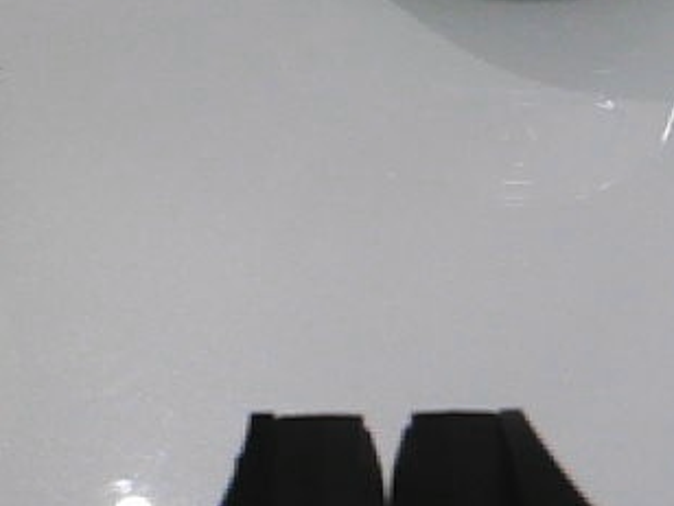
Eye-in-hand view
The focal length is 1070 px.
Tell me the distance between the spot at (x=202, y=469) and the spot at (x=644, y=250). Measure in cm. Answer: 19.1 centimetres
Kindly provide the distance between the spot at (x=460, y=106) and the spot at (x=200, y=106). Measure in cm. Answer: 12.2 centimetres
Which sits further from the lens, the spot at (x=388, y=270) or the spot at (x=200, y=106)? Answer: the spot at (x=200, y=106)
Which is nearer to us in this shot, the spot at (x=202, y=469) or the spot at (x=114, y=261)? Answer: the spot at (x=202, y=469)
